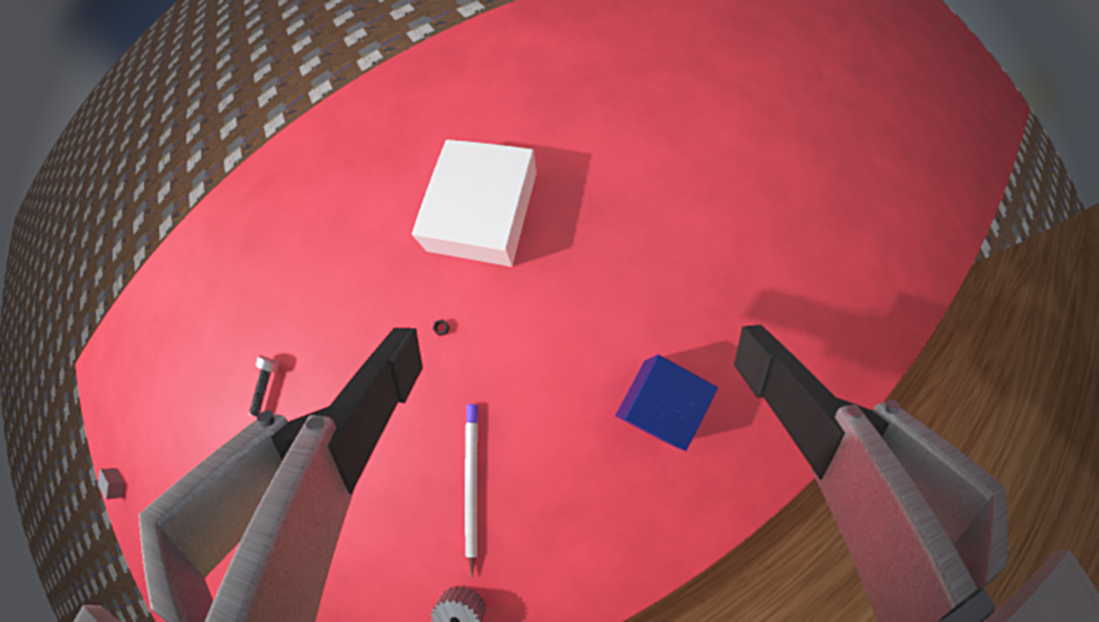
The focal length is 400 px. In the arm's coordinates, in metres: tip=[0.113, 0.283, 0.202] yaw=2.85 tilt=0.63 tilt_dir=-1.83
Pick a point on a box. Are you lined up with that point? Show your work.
Box: pixel (477, 201)
Spot straight below the gripper: (573, 372)
Error right in the image ≈ -0.059 m
Error up in the image ≈ 0.101 m
Image right, in the arm's axes = (cos(yaw), sin(yaw)) = (cos(2.85), sin(2.85)) = (-0.958, 0.287)
Image up, in the arm's axes = (-sin(yaw), cos(yaw)) = (-0.287, -0.958)
Move = error right × image right + error up × image up = -0.059 × (-0.958, 0.287) + 0.101 × (-0.287, -0.958) = (0.028, -0.114) m
New position = tip + move = (0.113, 0.283) + (0.028, -0.114) = (0.141, 0.169) m
Length of the move = √(0.028² + (-0.114)²) = 0.117 m
Lined up (within 0.02 m)? 0.117 ≥ 0.02, so no
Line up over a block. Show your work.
Block: pixel (666, 402)
Spot straight below the gripper: (573, 372)
Error right in the image ≈ 0.049 m
Error up in the image ≈ -0.020 m
Image right, in the arm's axes = (cos(yaw), sin(yaw)) = (cos(2.85), sin(2.85)) = (-0.958, 0.287)
Image up, in the arm's axes = (-sin(yaw), cos(yaw)) = (-0.287, -0.958)
Move = error right × image right + error up × image up = 0.049 × (-0.958, 0.287) + (-0.020) × (-0.287, -0.958) = (-0.041, 0.033) m
New position = tip + move = (0.113, 0.283) + (-0.041, 0.033) = (0.072, 0.316) m
Length of the move = √((-0.041)² + 0.033²) = 0.053 m
Already lined up (within 0.02 m)? 0.053 ≥ 0.02, so no
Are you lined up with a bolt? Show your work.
Bolt: pixel (262, 382)
Spot straight below the gripper: (573, 372)
Error right in the image ≈ -0.224 m
Error up in the image ≈ -0.016 m
Image right, in the arm's axes = (cos(yaw), sin(yaw)) = (cos(2.85), sin(2.85)) = (-0.958, 0.287)
Image up, in the arm's axes = (-sin(yaw), cos(yaw)) = (-0.287, -0.958)
Move = error right × image right + error up × image up = -0.224 × (-0.958, 0.287) + (-0.016) × (-0.287, -0.958) = (0.219, -0.049) m
New position = tip + move = (0.113, 0.283) + (0.219, -0.049) = (0.332, 0.234) m
Length of the move = √(0.219² + (-0.049)²) = 0.224 m
Lined up (within 0.02 m)? 0.224 ≥ 0.02, so no
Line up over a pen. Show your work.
Pen: pixel (471, 485)
Spot straight below the gripper: (573, 372)
Error right in the image ≈ -0.063 m
Error up in the image ≈ -0.072 m
Image right, in the arm's axes = (cos(yaw), sin(yaw)) = (cos(2.85), sin(2.85)) = (-0.958, 0.287)
Image up, in the arm's axes = (-sin(yaw), cos(yaw)) = (-0.287, -0.958)
Move = error right × image right + error up × image up = -0.063 × (-0.958, 0.287) + (-0.072) × (-0.287, -0.958) = (0.081, 0.051) m
New position = tip + move = (0.113, 0.283) + (0.081, 0.051) = (0.194, 0.334) m
Length of the move = √(0.081² + 0.051²) = 0.096 m
Already lined up (within 0.02 m)? 0.096 ≥ 0.02, so no
